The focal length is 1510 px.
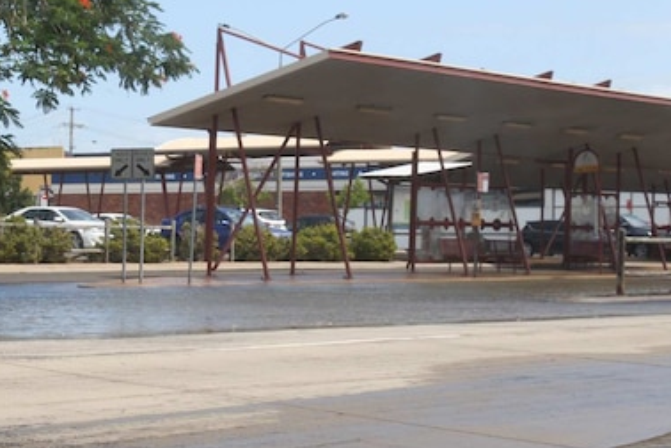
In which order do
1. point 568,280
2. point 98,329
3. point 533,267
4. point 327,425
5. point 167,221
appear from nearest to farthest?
point 327,425, point 98,329, point 568,280, point 533,267, point 167,221

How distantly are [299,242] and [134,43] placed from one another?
16.8 meters

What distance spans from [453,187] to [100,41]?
49.6 ft

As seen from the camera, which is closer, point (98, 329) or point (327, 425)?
point (327, 425)

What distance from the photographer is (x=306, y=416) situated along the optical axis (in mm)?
10953

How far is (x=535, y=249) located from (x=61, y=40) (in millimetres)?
24587

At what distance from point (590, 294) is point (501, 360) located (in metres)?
14.1

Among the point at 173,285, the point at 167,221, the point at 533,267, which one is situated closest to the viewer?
the point at 173,285

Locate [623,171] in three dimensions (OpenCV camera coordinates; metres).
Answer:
(9.48, -1.72, 50.21)

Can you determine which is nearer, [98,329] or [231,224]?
[98,329]

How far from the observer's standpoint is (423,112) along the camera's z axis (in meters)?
36.2

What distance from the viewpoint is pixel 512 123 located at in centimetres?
3872

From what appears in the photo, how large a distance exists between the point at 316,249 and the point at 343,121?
11359mm

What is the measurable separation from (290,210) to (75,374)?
6300 centimetres

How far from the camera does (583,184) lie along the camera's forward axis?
4597cm

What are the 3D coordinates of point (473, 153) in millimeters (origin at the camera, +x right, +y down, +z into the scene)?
(4053, -2070, 44862)

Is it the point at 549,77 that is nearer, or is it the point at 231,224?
the point at 549,77

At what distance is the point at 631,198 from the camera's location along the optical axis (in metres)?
53.6

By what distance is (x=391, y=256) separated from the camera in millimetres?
49334

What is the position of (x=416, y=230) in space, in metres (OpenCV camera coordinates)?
(2.31, 0.18, 43.44)

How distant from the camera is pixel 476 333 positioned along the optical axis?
60.8 ft

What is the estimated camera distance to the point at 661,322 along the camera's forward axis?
831 inches

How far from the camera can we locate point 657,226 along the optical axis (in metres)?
53.1
